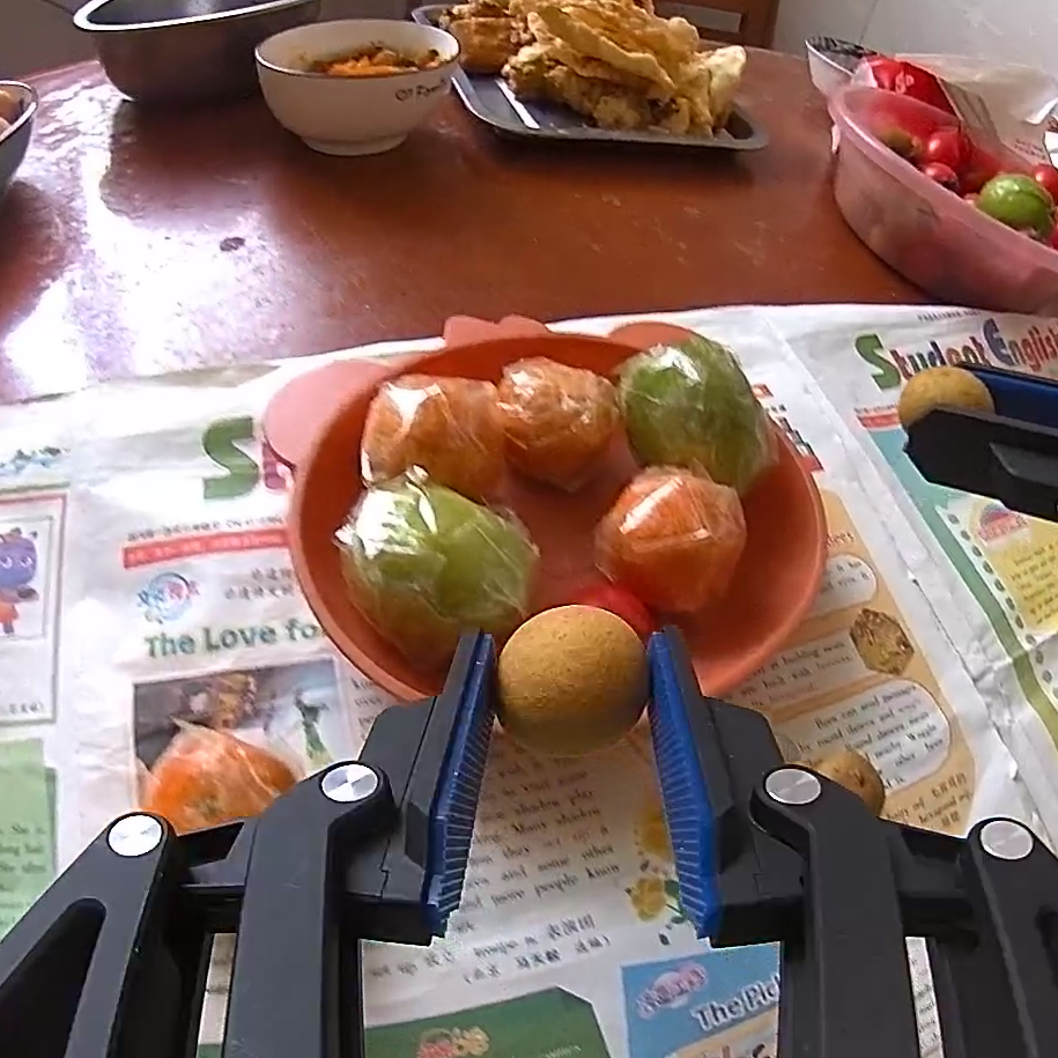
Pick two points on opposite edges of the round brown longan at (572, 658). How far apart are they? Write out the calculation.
Actual span: about 2.5 cm
Opposite edges: (572, 606), (572, 754)
Span in pixels = 754 - 606 = 148 px
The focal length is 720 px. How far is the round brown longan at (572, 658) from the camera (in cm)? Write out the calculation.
Distance = focal length * actual span / span in pixels = 720 * 2.5 / 148 = 12.2 cm
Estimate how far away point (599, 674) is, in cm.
11.2
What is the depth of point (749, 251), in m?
0.36
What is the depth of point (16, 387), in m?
0.21
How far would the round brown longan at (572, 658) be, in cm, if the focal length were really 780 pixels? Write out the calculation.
Distance = focal length * actual span / span in pixels = 780 * 2.5 / 148 = 13.2 cm
